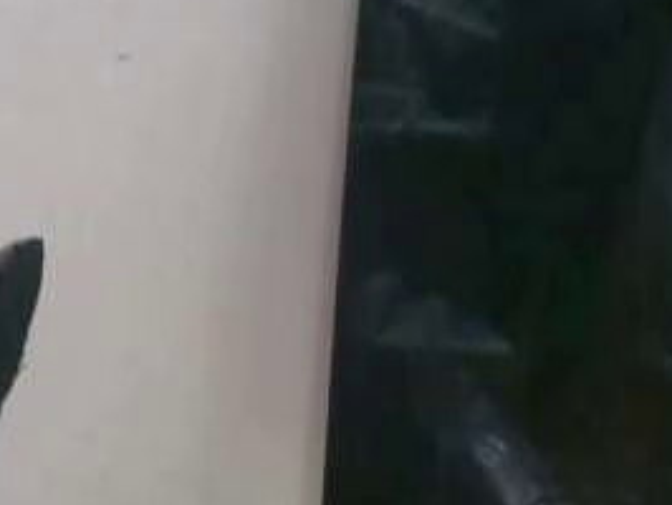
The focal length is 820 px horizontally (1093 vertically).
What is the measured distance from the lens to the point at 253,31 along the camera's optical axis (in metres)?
0.510

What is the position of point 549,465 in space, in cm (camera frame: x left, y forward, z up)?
(-13.0, 50.5, -9.8)

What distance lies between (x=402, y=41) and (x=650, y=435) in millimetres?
240

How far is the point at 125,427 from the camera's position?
55.9cm

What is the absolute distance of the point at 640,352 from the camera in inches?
19.89

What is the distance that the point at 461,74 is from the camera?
0.469 m

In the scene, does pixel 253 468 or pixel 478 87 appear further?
pixel 253 468

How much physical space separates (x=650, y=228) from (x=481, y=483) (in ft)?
0.498

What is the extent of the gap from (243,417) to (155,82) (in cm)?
18.7

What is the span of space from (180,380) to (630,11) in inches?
13.11

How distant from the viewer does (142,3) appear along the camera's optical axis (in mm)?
493

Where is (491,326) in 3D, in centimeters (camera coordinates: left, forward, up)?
(-9.2, 49.0, -3.3)

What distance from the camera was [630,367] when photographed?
0.506m

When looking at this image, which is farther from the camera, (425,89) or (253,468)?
(253,468)

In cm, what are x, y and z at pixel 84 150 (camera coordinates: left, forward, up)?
(15.9, 50.7, 4.8)

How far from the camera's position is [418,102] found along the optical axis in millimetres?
468

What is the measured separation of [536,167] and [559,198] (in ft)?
0.064

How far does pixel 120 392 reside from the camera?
0.552m

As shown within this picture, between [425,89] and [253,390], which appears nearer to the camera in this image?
[425,89]

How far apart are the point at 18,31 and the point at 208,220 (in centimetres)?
14.6

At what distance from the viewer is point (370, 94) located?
1.521ft
